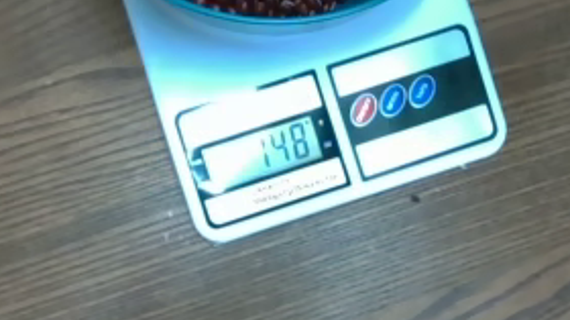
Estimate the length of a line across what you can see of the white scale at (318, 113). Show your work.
True size ~ 15.1 cm
Opposite edges: (159, 111), (471, 16)
Apparent size = sqrt((471 - 159)**2 + (111 - 16)**2) = 326 px
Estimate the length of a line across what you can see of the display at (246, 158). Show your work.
True size ~ 5.2 cm
Opposite edges: (208, 171), (317, 136)
Apparent size = sqrt((317 - 208)**2 + (171 - 136)**2) = 114 px
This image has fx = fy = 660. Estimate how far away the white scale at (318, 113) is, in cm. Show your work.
Depth = focal length * true size / apparent size = 660 * 15.1 / 326 = 30.6 cm
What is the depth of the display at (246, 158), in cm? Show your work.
Depth = focal length * true size / apparent size = 660 * 5.2 / 114 = 30.1 cm
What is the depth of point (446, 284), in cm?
31.6
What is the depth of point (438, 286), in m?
0.316
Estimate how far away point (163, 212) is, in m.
0.317
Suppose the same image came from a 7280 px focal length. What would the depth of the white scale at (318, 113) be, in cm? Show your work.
Depth = focal length * true size / apparent size = 7280 * 15.1 / 326 = 337.2 cm
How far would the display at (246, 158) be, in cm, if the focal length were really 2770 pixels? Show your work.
Depth = focal length * true size / apparent size = 2770 * 5.2 / 114 = 126.4 cm
